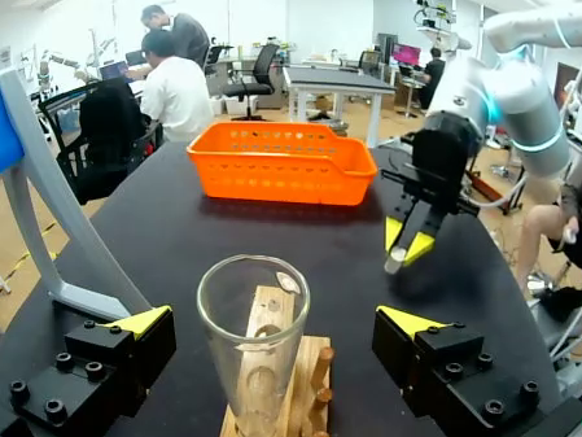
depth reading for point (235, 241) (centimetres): 36.5
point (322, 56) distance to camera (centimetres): 327.8
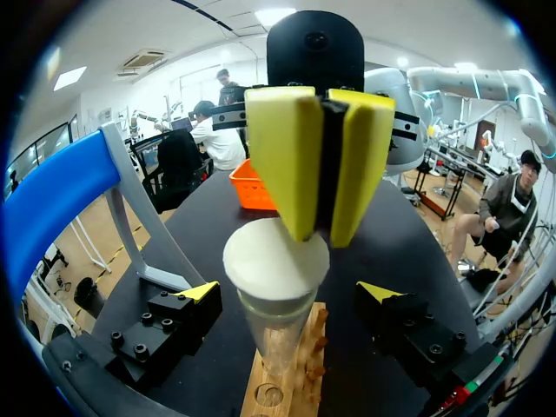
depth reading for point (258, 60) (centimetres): 359.4
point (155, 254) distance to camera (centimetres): 31.6
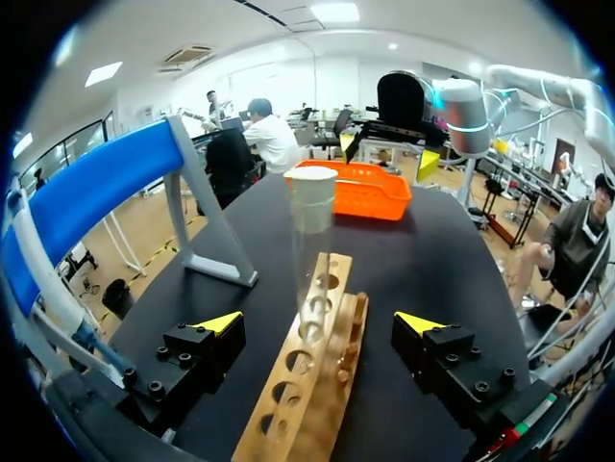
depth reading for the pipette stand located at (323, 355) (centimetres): 14.4
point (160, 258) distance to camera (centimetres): 153.0
